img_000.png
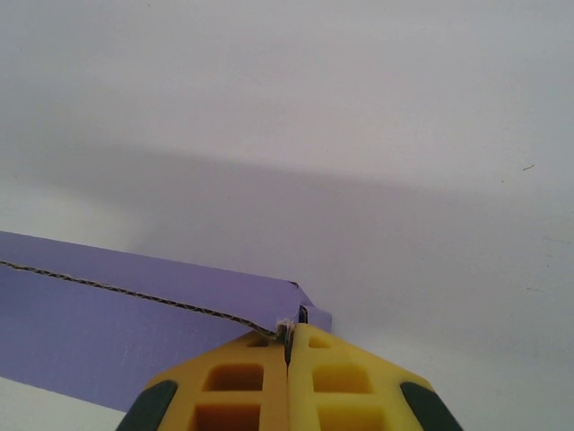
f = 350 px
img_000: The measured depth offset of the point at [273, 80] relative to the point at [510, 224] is 6.9cm.
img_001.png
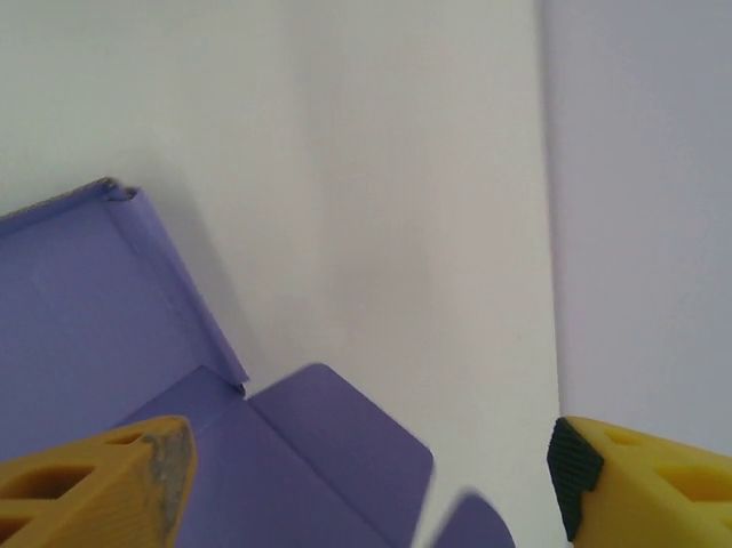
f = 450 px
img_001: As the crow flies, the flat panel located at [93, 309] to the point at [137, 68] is 11.3cm.
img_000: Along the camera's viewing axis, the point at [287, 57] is 28.6cm out.
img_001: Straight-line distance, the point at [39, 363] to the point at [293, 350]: 12.9cm.
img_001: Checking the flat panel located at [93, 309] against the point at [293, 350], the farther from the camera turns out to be the point at [293, 350].
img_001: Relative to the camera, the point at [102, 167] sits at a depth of 19.9cm.
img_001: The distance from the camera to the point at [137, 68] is 20.3cm.
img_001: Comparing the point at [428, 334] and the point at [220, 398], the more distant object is the point at [428, 334].
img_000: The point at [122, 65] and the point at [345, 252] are 26.2cm apart.
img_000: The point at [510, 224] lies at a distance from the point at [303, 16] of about 23.2cm.
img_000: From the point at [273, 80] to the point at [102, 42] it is 18.0cm.
